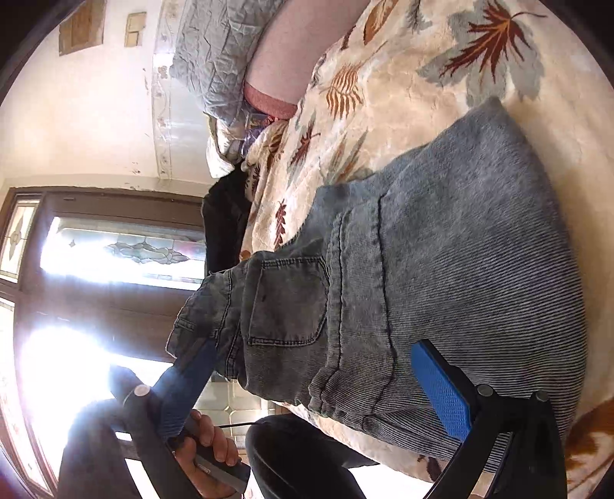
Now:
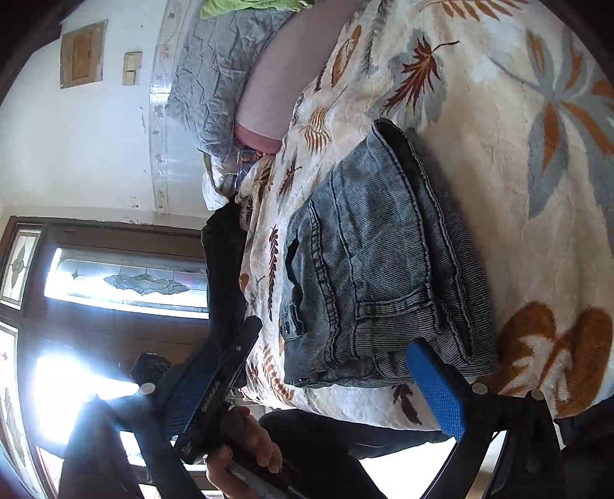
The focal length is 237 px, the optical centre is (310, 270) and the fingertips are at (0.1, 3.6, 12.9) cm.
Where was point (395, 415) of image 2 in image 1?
[416, 470]
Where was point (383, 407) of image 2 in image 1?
[401, 458]
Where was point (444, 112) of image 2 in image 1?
[544, 91]
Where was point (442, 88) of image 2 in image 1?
[536, 60]
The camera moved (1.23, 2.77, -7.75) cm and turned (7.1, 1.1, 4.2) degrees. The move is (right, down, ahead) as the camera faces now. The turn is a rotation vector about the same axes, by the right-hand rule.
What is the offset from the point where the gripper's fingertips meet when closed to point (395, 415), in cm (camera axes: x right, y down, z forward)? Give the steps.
Same point in image 1: (416, 470)
Lens distortion: too large to triangulate
Depth by eye ≈ 17.7 cm
Right of the camera ≈ 7.8 cm
Down from the camera ≈ 13.3 cm
Offset = (right, down, depth) - fingertips = (7.8, 13.3, 17.7) - (0.1, 3.6, 12.9) = (7.7, 9.7, 4.8) cm
Is that point where the fingertips would close? no
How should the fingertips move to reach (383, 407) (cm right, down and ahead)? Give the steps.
Same point in image 1: (401, 458)
Lens distortion: too large to triangulate
Depth by eye ≈ 19.0 cm
Right of the camera ≈ 6.9 cm
Down from the camera ≈ 13.1 cm
Offset = (right, down, depth) - fingertips = (6.9, 13.1, 19.0) - (0.1, 3.6, 12.9) = (6.8, 9.5, 6.1) cm
Is that point where the fingertips would close? no
